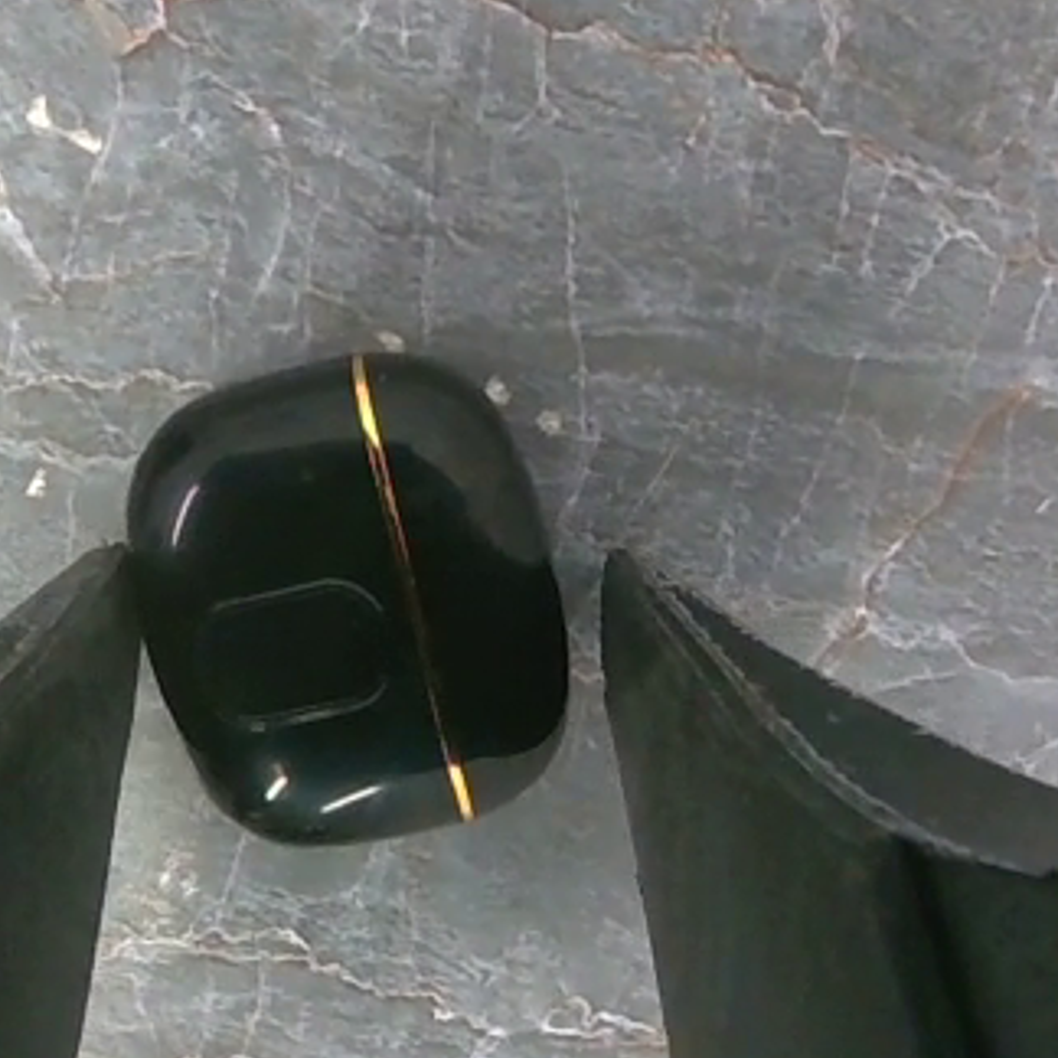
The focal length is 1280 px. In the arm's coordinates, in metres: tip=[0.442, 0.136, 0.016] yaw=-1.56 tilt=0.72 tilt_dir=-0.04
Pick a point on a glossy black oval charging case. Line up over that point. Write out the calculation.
Glossy black oval charging case: pixel (347, 595)
Spot straight below the gripper: (372, 588)
Gap right in the picture ≈ -0.003 m
Gap up in the picture ≈ 0.004 m
Picture right, in the arm's axes = (cos(yaw), sin(yaw)) = (cos(-1.56), sin(-1.56)) = (0.011, -1.000)
Picture up, in the arm's axes = (-sin(yaw), cos(yaw)) = (1.000, 0.011)
Move = gap right * picture right + gap up * picture up = -0.003 * (0.011, -1.000) + 0.004 * (1.000, 0.011) = (0.004, 0.003) m
Target = tip + move = (0.442, 0.136) + (0.004, 0.003) = (0.446, 0.139) m
Length of the move = sqrt(0.004^2 + 0.003^2) = 0.005 m
Lined up before the move (within 0.02 m)? 0.005 < 0.02, so yes
